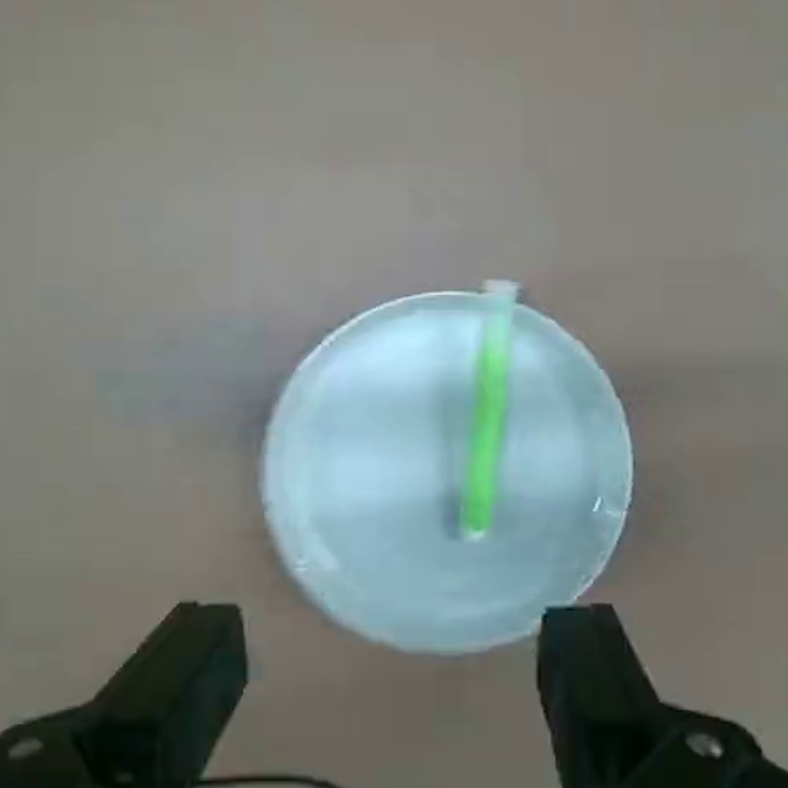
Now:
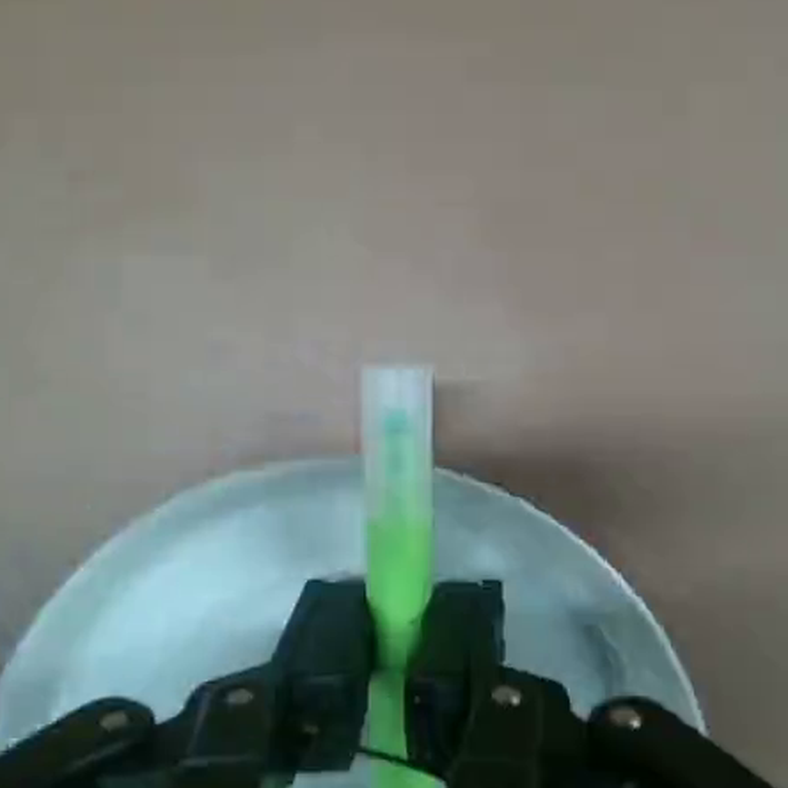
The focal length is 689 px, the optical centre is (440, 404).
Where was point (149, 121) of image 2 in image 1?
[344, 96]
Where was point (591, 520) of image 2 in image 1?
[580, 337]
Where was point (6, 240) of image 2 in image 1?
[262, 163]
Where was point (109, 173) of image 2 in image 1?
[321, 126]
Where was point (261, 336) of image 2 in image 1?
[405, 226]
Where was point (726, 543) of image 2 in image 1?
[651, 354]
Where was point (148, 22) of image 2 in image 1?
[344, 34]
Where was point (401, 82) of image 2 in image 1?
[490, 80]
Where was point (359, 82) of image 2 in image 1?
[465, 78]
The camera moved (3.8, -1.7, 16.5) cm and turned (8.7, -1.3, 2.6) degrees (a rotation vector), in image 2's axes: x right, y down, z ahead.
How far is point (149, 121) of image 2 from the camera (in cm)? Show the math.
In image 1: (344, 96)
Lens distortion: small
Corrected for the turn = (344, 96) rotated by (-8.7, 1.3, -2.6) degrees = (354, 219)
Shift in x = 354 - 149 = 205 px
Pixels from centre = 354 - 440 = -86 px
Depth = (focal length * move right - pixels from centre * move ahead) / shift = (689 * 3.8 - (-86) * 16.5) / 205 = (2618.2 - (-1419)) / 205 = 4037.2 / 205 = 19.7 cm
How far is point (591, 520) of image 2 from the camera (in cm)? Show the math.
In image 1: (580, 337)
Lens distortion: small
Corrected for the turn = (580, 337) rotated by (-8.7, 1.3, -2.6) degrees = (595, 435)
Shift in y = 435 - 520 = -85 px
Pixels from centre = 435 - 404 = 31 px
Depth = (focal length * move down - pixels from centre * move ahead) / shift = (689 * (-1.7) - 31 * 16.5) / (-85) = (-1171.3 - 511.5) / (-85) = -1682.8 / (-85) = 19.8 cm
